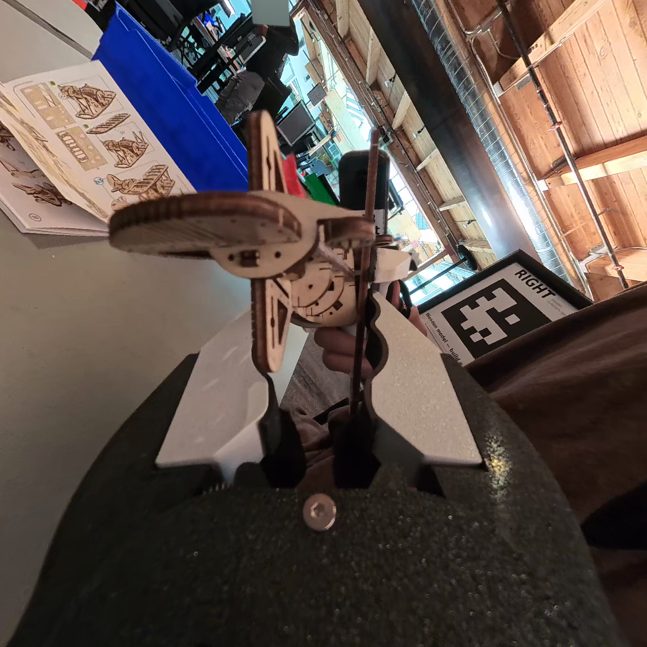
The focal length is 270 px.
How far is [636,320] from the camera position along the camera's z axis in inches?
10.22

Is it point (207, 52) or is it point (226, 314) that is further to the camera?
point (207, 52)

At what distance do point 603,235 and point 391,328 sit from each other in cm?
396.7

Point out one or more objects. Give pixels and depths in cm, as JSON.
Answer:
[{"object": "light wooden plane model", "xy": [315, 297], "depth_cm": 12.1}, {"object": "blue bin", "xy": [168, 105], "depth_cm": 38.2}, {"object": "open instruction booklet", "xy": [70, 140], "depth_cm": 26.5}, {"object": "thin dark plate", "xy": [362, 280], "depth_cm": 11.8}]

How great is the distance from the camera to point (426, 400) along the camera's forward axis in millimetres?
77

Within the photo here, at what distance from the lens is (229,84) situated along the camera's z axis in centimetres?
292.7

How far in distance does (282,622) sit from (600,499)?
0.253 metres

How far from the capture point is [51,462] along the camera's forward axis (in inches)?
5.48

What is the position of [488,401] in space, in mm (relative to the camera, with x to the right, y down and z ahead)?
(47, 22, 76)

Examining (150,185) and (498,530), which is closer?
(498,530)

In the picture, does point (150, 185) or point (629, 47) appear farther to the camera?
point (629, 47)

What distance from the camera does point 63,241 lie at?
0.704 feet

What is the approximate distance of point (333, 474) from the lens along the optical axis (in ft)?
0.853

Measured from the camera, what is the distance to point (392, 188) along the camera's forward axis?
7.788 feet

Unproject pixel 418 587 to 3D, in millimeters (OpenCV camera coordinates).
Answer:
(14, 40, 41)

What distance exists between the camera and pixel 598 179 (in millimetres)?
3072

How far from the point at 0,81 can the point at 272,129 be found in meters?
0.379

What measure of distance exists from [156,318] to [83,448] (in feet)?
0.409
